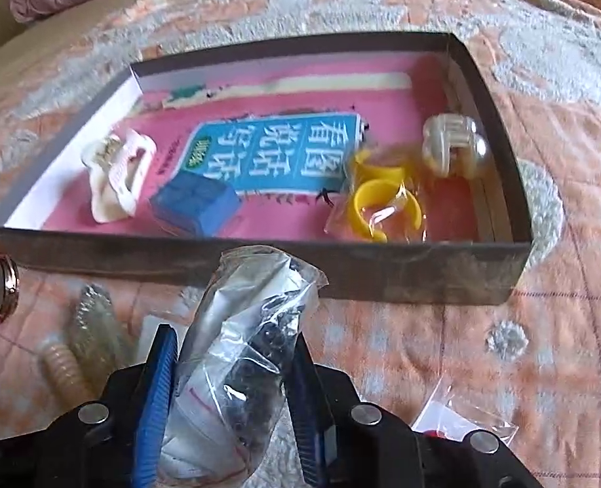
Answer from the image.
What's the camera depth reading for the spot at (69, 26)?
34.4 in

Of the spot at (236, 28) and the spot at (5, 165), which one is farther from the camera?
the spot at (236, 28)

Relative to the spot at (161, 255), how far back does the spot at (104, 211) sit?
2.0 in

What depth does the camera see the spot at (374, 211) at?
7.8 in

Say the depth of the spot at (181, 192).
8.2 in

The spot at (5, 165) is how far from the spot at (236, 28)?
12.9 in

